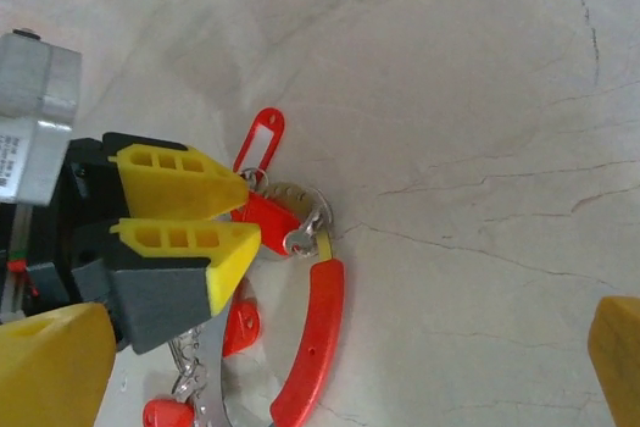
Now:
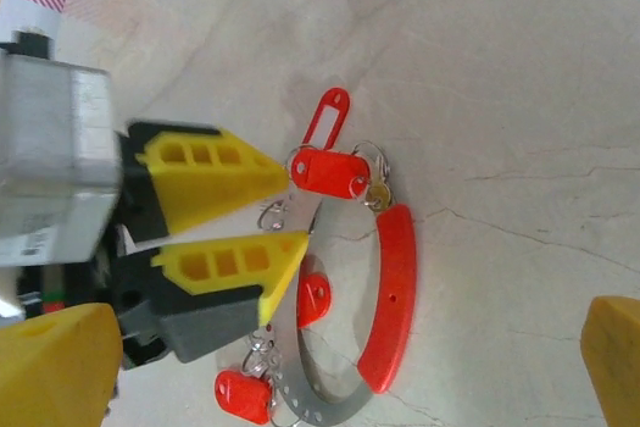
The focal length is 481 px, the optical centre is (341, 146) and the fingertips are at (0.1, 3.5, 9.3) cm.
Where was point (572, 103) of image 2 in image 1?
[464, 118]
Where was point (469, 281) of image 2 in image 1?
[387, 289]
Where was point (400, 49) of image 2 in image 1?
[311, 73]
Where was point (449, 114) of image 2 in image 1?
[359, 133]
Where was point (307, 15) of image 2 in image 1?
[222, 41]
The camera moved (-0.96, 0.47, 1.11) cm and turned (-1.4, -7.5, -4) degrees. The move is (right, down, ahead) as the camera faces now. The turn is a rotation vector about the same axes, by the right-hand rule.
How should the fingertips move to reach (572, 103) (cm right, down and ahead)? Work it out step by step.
Match in image 1: (464, 118)
Lens distortion: small
Without the rotation = (464, 118) rotated by (1.4, 7.5, 4) degrees = (536, 116)
Disparity in x = 536 - 572 = -36 px
Pixels from centre = 536 - 341 = 195 px
Depth = (focal length * move right - pixels from centre * move ahead) / disparity = (481 * (-0.96) - 195 * 1.11) / (-36) = (-461.76 - 216.45) / (-36) = -678.21 / (-36) = 18.8 cm
Right of the camera = (x - centre x) * depth / focal length = (572 - 341) * 18.8 / 481 = 9.0 cm
Down from the camera = (y - centre y) * depth / focal length = (103 - 146) * 18.8 / 481 = -1.7 cm
From the fingertips = (right, down, depth) - fingertips = (9.0, -1.7, 18.8) - (0.1, 3.5, 9.3) = (8.9, -5.2, 9.5) cm
Would closing now pinch that exact spot? no
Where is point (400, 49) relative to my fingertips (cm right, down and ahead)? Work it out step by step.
Match in image 1: (311, 73)
Lens distortion: small
Without the rotation = (311, 73) rotated by (1.4, 7.5, 4) degrees = (380, 61)
Disparity in x = 380 - 400 = -20 px
Pixels from centre = 380 - 341 = 39 px
Depth = (focal length * move right - pixels from centre * move ahead) / disparity = (481 * (-0.96) - 39 * 1.11) / (-20) = (-461.76 - 43.29) / (-20) = -505.05 / (-20) = 25.3 cm
Right of the camera = (x - centre x) * depth / focal length = (400 - 341) * 25.3 / 481 = 3.1 cm
Down from the camera = (y - centre y) * depth / focal length = (49 - 146) * 25.3 / 481 = -5.1 cm
From the fingertips = (right, down, depth) - fingertips = (3.1, -5.1, 25.3) - (0.1, 3.5, 9.3) = (3.0, -8.6, 16.0) cm
Would closing now pinch that exact spot? no
